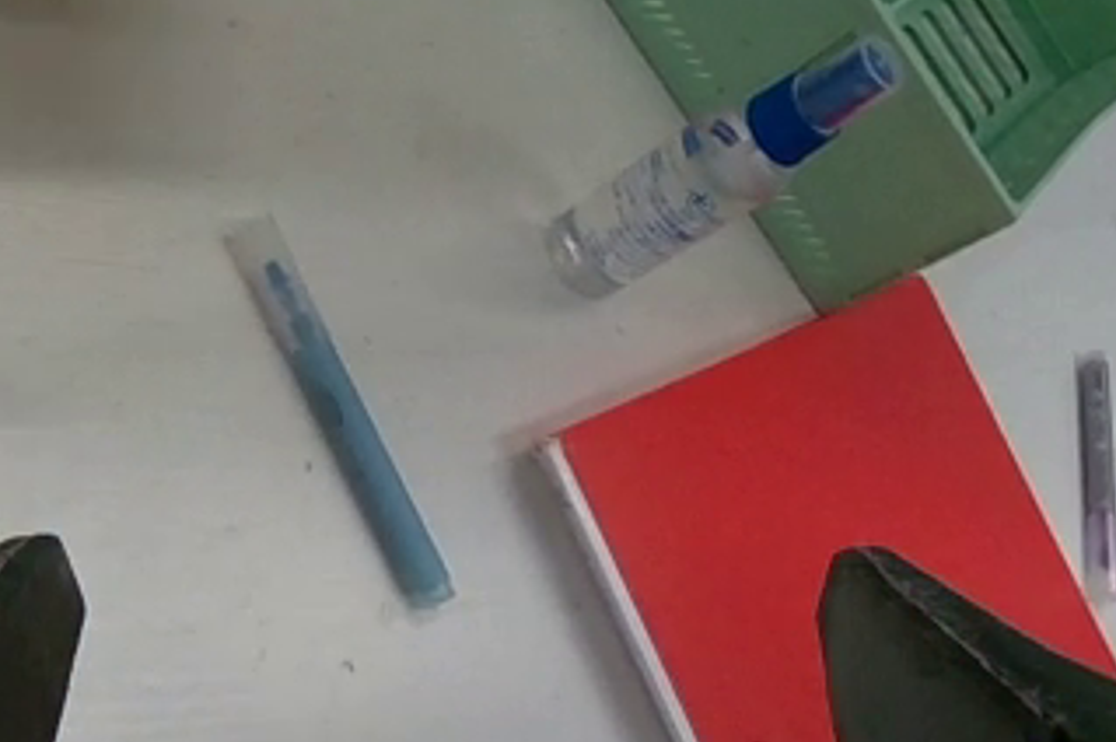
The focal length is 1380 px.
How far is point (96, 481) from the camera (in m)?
0.342
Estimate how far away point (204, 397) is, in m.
0.366
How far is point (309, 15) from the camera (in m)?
0.429
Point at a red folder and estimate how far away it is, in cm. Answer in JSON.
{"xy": [834, 460], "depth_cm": 48.5}
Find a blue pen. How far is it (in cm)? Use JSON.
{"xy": [351, 425], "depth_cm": 37.9}
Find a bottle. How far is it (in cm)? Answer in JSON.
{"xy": [722, 176], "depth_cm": 39.8}
